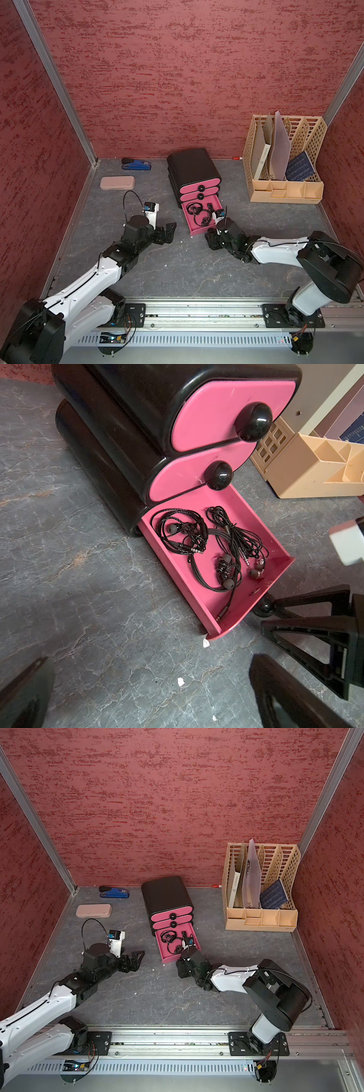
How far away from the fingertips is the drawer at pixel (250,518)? The gap is 28.1 centimetres.
